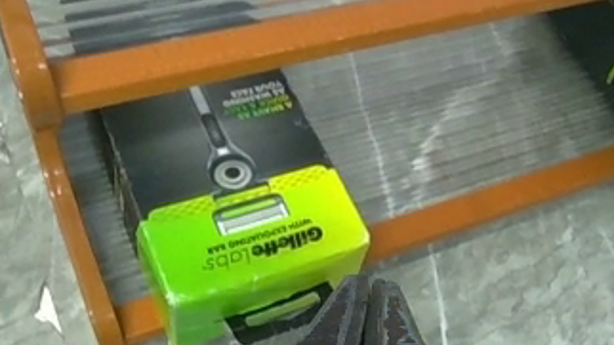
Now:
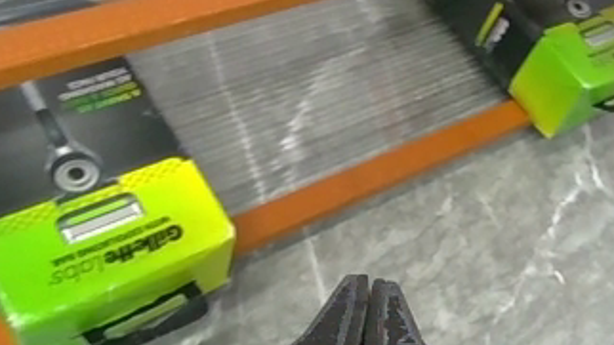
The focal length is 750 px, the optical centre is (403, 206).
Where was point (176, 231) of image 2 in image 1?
[316, 232]
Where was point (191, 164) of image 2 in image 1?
[334, 173]
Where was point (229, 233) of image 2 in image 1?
[365, 239]
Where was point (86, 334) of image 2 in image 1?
[229, 319]
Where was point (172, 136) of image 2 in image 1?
[319, 145]
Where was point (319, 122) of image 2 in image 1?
[449, 147]
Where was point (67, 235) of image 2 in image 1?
[221, 227]
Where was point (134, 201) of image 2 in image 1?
[281, 201]
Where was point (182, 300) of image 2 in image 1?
[315, 297]
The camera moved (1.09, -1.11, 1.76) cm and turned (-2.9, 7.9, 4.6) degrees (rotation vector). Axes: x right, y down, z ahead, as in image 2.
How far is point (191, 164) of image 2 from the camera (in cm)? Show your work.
In image 1: (334, 173)
Lens distortion: small
Corrected for the turn = (334, 173) rotated by (2.9, -7.9, -4.6) degrees = (223, 144)
Parallax in x = 223 - 191 = 32 px
Pixels from centre = 223 - 403 = -180 px
Depth = (focal length · move right - pixels from centre · move ahead) / parallax = (750 · 1.09 - (-180) · 1.76) / 32 = (817.5 - (-316.8)) / 32 = 1134.3 / 32 = 35.4 cm
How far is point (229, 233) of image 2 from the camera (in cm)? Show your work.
In image 1: (365, 239)
Lens distortion: small
Corrected for the turn = (365, 239) rotated by (2.9, -7.9, -4.6) degrees = (261, 208)
Parallax in x = 261 - 229 = 32 px
Pixels from centre = 261 - 403 = -142 px
Depth = (focal length · move right - pixels from centre · move ahead) / parallax = (750 · 1.09 - (-142) · 1.76) / 32 = (817.5 - (-249.92)) / 32 = 1067.42 / 32 = 33.4 cm
